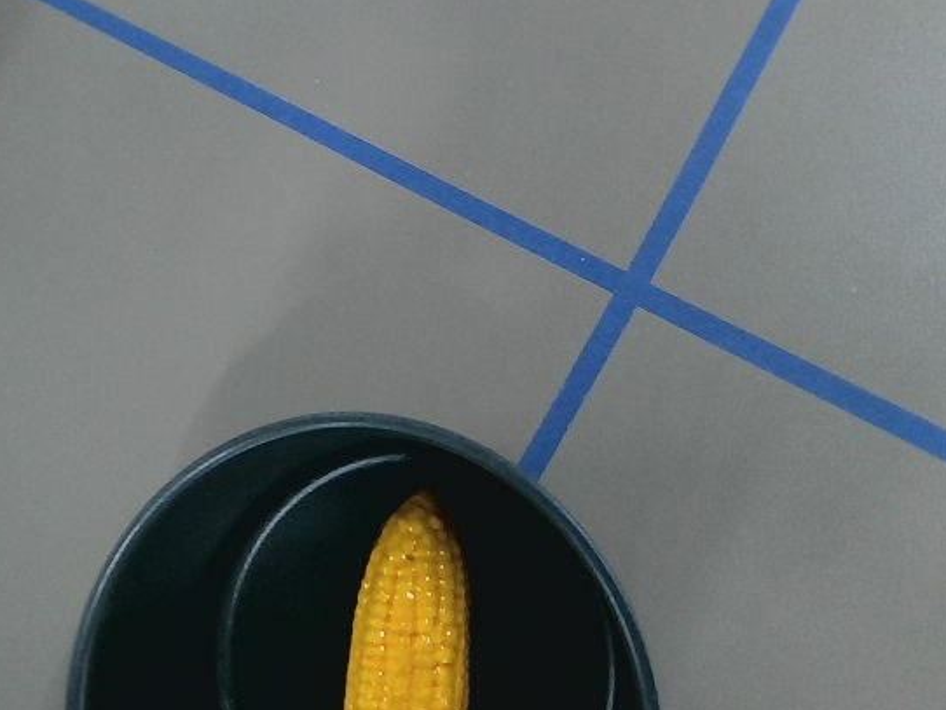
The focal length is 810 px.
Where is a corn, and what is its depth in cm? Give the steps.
Location: (405, 644)
Endpoints: (355, 618), (467, 622)
Apparent size = √((467 - 355)² + (622 - 618)²) = 112 px
Physical size ≈ 3.8 cm
Distance from the camera = focal length × physical size / apparent size = 810 × 3.8 / 112 = 27.5 cm
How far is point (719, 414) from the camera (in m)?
0.300
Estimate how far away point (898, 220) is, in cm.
29.9
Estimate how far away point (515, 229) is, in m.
0.328
